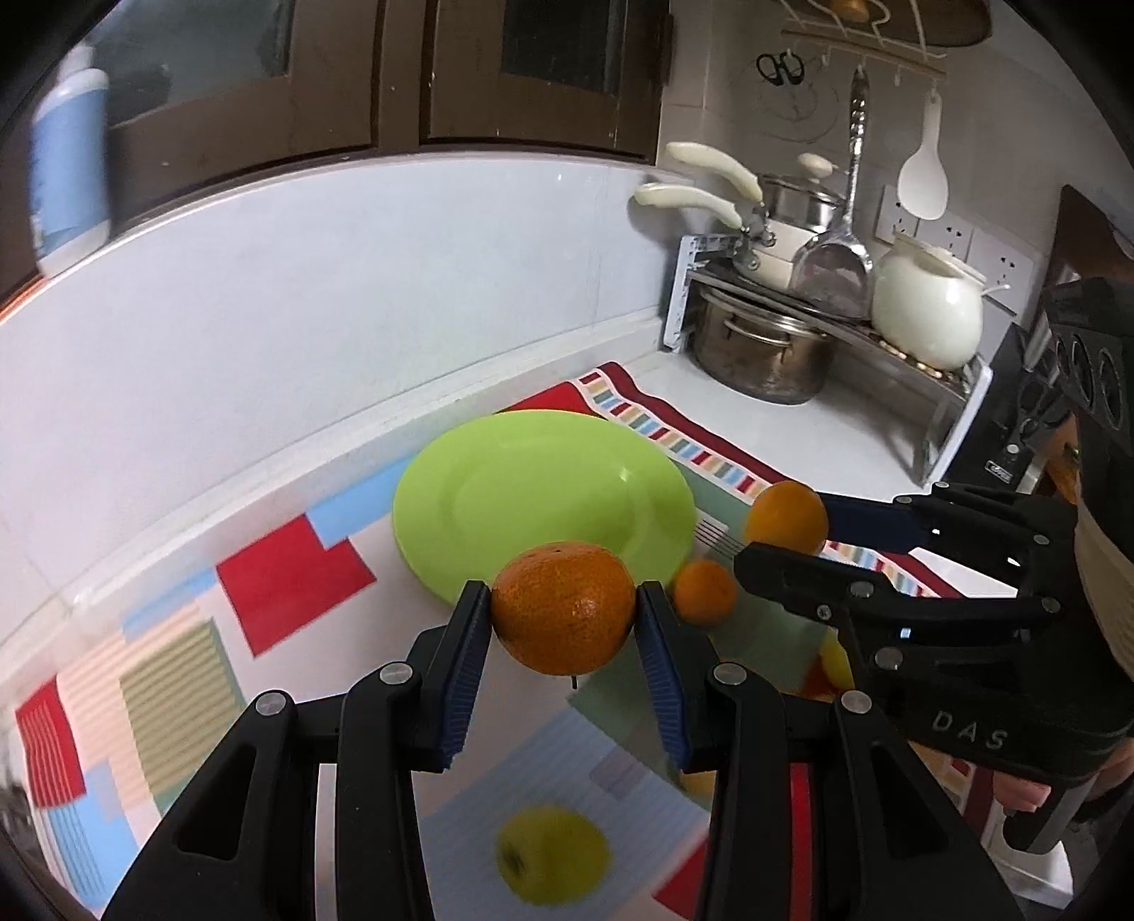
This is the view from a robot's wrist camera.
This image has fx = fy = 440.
The big rough orange @ <560, 599> has a width of 0.038 meters.
Between the lime green plate and the big rough orange @ <560, 599>, the one more in the foreground is the big rough orange.
The segment joining the lime green plate @ <505, 484> and the steel pot @ <770, 356> has a length of 0.344 meters.
